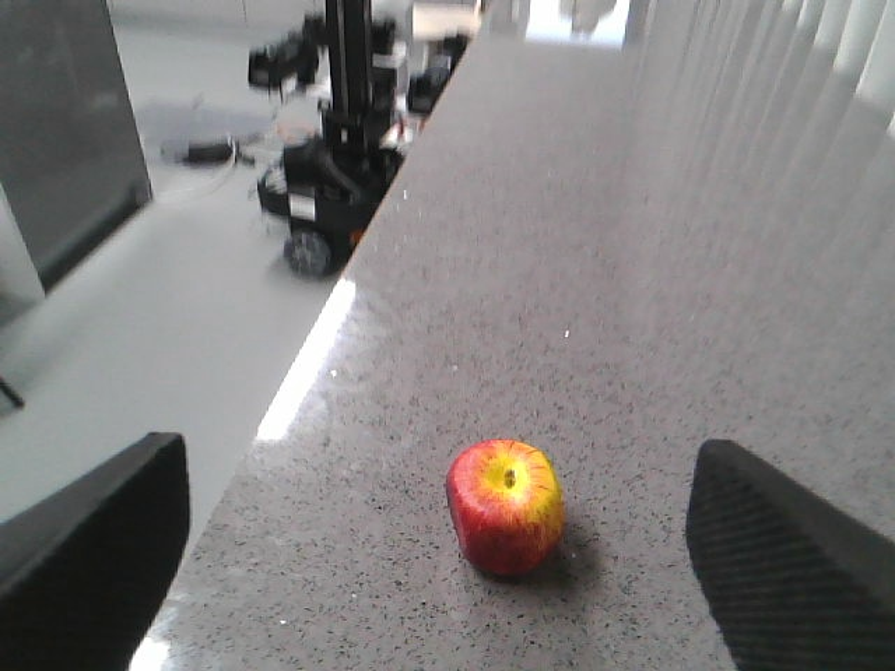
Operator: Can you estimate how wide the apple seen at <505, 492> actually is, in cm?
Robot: 6.5
